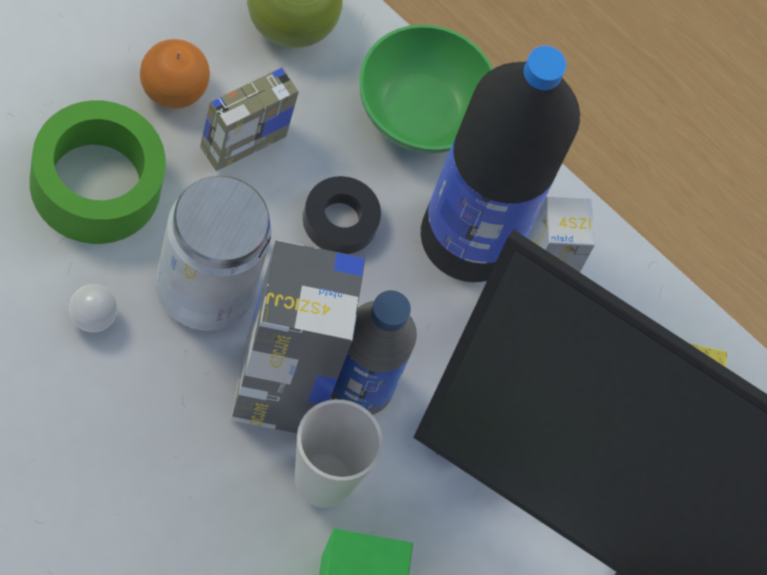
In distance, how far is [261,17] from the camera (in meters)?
2.40

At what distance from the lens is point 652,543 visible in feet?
7.00

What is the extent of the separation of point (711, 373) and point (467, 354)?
24.2 centimetres

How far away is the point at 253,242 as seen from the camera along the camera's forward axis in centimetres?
221.8

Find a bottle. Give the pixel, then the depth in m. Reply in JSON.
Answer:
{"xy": [377, 352], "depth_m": 2.211}

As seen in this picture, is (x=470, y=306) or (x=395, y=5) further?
(x=395, y=5)

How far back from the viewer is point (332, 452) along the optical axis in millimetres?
2292

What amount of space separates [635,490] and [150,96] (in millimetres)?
584

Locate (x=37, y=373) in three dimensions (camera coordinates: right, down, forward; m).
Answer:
(-0.284, 0.071, 2.289)

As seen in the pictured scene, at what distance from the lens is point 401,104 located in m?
2.44

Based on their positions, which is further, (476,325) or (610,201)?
(610,201)

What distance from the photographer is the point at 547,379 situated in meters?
2.02

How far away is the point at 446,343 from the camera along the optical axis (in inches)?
92.91

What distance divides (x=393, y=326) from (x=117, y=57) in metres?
0.41

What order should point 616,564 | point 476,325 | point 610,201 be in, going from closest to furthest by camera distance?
1. point 476,325
2. point 616,564
3. point 610,201

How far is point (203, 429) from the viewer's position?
7.520 ft

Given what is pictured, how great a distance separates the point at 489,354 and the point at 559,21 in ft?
4.97

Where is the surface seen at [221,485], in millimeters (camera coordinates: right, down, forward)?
(-133, 162, 2274)
